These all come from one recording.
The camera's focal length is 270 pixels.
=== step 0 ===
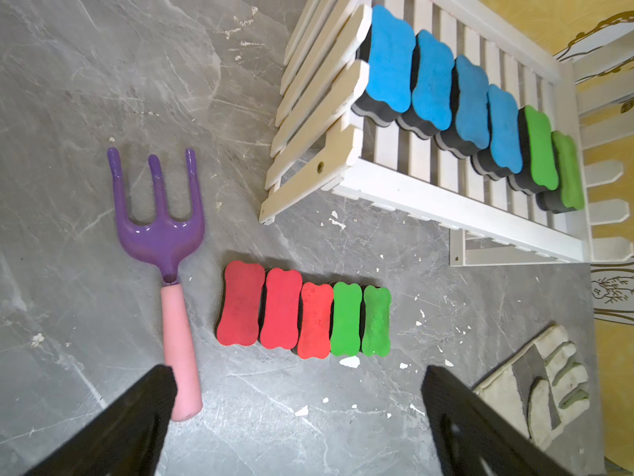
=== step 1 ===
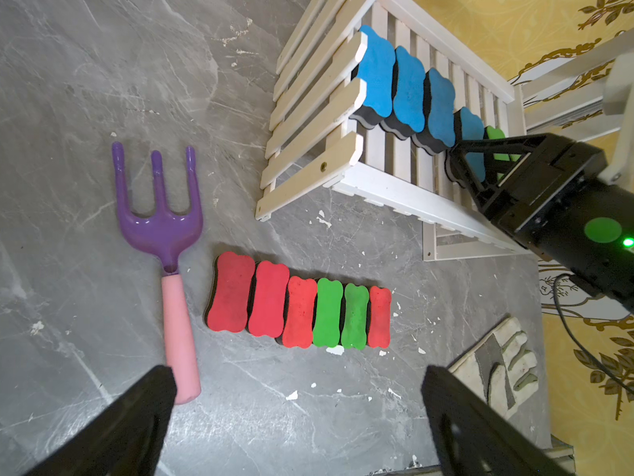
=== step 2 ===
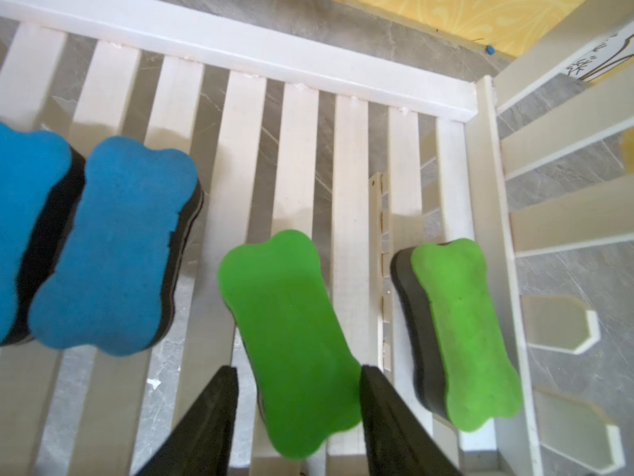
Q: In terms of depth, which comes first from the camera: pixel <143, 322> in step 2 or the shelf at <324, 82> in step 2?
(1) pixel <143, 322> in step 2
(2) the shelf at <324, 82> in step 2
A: 1
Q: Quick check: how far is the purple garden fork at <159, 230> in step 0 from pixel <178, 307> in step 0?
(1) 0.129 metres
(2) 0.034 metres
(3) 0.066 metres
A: 3
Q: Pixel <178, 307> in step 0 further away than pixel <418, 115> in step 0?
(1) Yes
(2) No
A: 1
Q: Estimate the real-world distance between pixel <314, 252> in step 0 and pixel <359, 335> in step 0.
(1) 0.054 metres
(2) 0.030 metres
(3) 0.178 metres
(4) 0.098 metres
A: 4
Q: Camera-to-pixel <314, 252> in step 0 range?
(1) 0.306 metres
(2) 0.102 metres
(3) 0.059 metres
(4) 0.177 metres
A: 1
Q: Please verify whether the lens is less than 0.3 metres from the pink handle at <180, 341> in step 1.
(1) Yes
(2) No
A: 1
